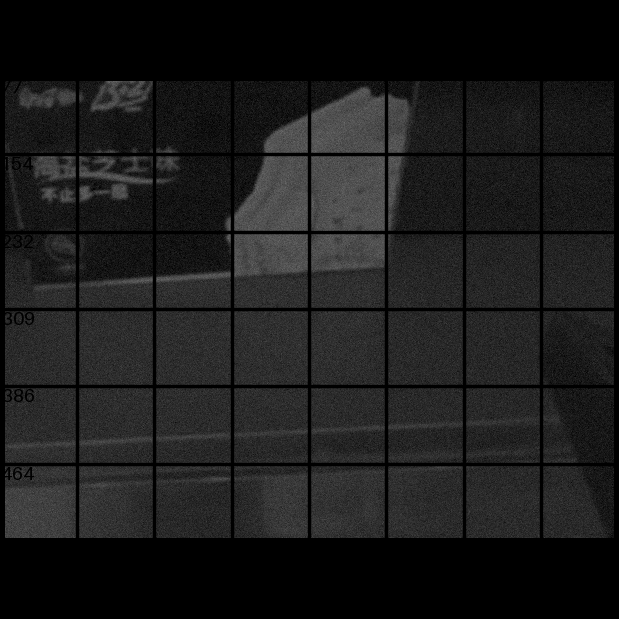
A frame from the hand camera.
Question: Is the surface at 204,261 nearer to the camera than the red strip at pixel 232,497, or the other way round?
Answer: The red strip at pixel 232,497.

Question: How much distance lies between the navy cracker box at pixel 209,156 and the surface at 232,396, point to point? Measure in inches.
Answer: About 3.7 inches.

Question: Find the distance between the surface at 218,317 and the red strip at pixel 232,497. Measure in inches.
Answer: About 3.3 inches.

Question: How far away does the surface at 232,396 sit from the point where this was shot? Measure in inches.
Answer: About 11.2 inches.

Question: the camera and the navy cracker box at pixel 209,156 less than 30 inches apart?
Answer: Yes.

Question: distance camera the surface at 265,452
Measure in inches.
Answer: About 10.7 inches.

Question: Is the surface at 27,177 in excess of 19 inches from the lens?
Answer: No.

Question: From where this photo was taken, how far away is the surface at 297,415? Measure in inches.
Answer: About 11.1 inches.

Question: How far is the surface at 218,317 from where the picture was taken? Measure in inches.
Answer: About 12.6 inches.

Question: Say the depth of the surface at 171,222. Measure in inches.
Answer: About 12.5 inches.

